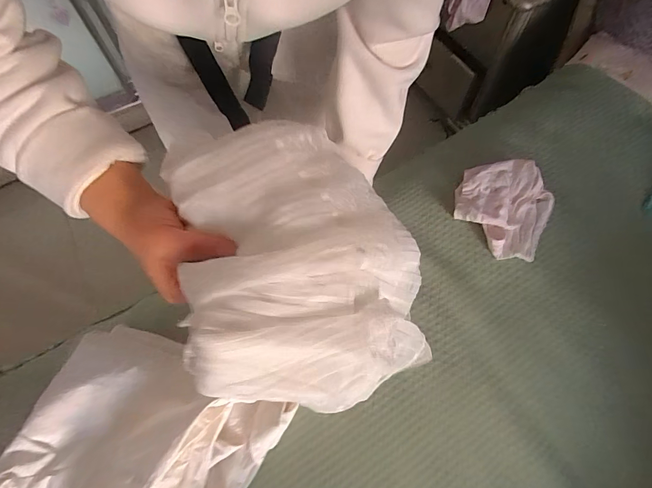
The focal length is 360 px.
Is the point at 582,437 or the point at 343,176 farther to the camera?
the point at 582,437

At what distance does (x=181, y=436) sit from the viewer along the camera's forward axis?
413 mm

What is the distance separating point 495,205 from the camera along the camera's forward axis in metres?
0.630

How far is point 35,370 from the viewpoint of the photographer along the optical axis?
661 millimetres

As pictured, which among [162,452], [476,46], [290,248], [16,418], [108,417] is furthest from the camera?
[476,46]

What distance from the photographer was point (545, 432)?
515 millimetres

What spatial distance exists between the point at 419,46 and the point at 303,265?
0.281 metres

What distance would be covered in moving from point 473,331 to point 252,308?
46.6 cm

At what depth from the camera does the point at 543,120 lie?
0.742 m

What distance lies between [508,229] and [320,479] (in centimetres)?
49.8

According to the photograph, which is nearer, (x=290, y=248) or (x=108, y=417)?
(x=290, y=248)

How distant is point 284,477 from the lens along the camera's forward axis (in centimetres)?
48.9

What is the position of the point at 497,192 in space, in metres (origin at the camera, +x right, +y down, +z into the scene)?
(0.314, -0.094, 0.645)

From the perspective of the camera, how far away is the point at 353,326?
0.826 ft

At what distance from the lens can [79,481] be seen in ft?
1.372

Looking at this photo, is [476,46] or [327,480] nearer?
[327,480]

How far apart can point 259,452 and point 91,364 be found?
0.828 ft

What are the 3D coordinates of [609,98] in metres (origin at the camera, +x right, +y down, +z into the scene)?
(0.609, -0.311, 0.752)

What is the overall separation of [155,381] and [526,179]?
2.233 ft

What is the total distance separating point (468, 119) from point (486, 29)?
29.9 cm

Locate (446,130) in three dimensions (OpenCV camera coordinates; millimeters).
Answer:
(433, -406, 1265)

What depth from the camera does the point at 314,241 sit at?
0.256m

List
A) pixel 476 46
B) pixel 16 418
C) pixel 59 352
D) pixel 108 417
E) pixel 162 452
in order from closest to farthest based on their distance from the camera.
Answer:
pixel 162 452 → pixel 108 417 → pixel 16 418 → pixel 59 352 → pixel 476 46
